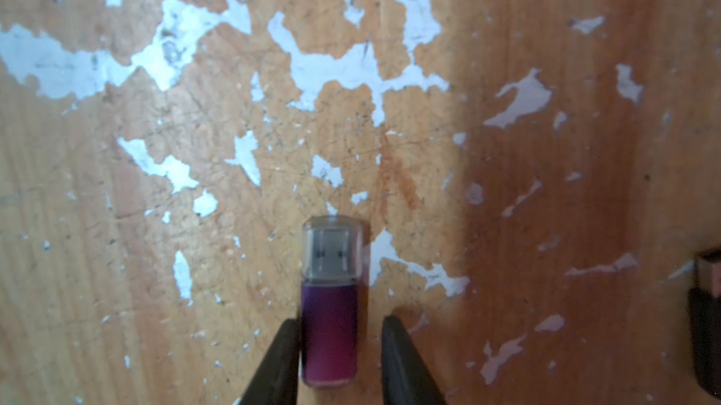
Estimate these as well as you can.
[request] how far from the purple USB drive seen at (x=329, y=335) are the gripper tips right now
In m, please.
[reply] The fingertips are 0.004m from the purple USB drive seen at (x=329, y=335).
